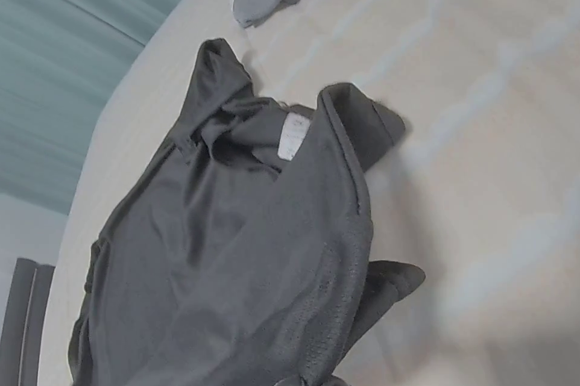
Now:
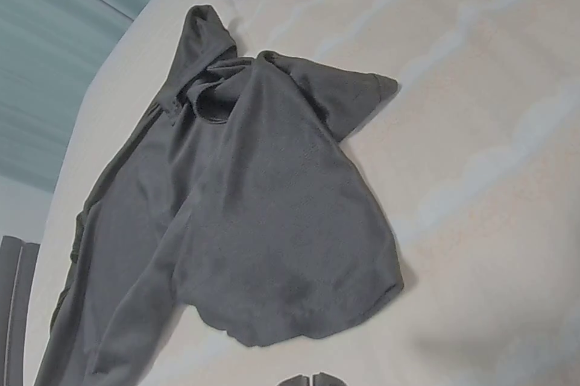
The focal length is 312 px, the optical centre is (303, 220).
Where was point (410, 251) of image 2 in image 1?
[451, 325]
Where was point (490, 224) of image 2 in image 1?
[537, 300]
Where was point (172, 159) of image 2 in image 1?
[188, 202]
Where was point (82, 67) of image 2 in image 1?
[95, 91]
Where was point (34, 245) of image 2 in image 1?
[48, 268]
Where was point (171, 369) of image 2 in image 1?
out of view
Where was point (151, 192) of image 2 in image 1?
[165, 234]
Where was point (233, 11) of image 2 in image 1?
[246, 42]
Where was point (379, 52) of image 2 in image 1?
[409, 95]
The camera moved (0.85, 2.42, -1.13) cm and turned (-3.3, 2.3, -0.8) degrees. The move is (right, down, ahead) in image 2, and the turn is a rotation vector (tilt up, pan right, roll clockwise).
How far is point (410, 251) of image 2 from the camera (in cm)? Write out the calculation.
In image 1: (451, 325)
Lens distortion: too large to triangulate
Depth ≈ 13.8 cm
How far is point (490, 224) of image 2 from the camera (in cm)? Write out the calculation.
In image 1: (537, 300)
Lens distortion: too large to triangulate
Depth ≈ 11.9 cm
